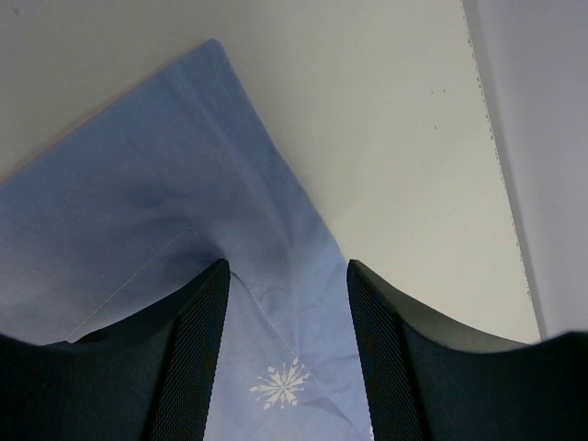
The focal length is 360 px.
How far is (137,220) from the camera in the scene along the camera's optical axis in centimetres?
12.9

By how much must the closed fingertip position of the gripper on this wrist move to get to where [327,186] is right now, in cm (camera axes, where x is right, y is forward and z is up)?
(1.8, 1.8, 3.5)

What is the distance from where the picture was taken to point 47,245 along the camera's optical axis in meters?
0.117

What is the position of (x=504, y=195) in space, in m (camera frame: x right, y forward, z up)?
(0.145, 0.248, 0.019)

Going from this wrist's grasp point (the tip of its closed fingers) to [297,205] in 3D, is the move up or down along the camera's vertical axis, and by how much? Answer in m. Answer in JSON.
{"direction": "up", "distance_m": 0.026}

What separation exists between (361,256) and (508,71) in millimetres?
129

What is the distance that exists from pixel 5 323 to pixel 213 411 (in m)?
0.100

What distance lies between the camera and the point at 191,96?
0.124 metres

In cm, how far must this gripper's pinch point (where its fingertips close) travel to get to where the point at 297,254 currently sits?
2.2

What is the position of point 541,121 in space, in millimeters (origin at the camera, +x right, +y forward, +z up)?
(142, 205, 58)

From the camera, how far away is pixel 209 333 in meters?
0.114

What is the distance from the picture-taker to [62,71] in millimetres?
105

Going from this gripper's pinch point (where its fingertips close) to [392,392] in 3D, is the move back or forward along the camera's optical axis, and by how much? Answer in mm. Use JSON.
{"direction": "back", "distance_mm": 62}

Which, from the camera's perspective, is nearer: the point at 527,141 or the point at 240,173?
the point at 240,173

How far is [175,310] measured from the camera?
9.0cm

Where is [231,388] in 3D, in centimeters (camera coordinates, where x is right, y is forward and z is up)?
(-3.1, 17.8, -8.2)

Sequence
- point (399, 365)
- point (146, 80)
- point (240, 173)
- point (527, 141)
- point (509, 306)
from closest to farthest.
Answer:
point (399, 365) < point (146, 80) < point (240, 173) < point (527, 141) < point (509, 306)

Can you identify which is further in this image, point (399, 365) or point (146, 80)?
point (146, 80)

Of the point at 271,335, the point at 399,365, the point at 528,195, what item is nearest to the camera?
the point at 399,365

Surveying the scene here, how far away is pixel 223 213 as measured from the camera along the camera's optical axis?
0.475 feet

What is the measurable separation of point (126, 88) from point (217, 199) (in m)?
0.049

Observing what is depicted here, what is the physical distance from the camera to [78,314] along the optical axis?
0.425 feet

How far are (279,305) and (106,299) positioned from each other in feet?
0.250

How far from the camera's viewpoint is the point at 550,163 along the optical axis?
22.2cm

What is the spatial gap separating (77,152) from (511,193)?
0.261 m

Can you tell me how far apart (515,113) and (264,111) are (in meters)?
0.161
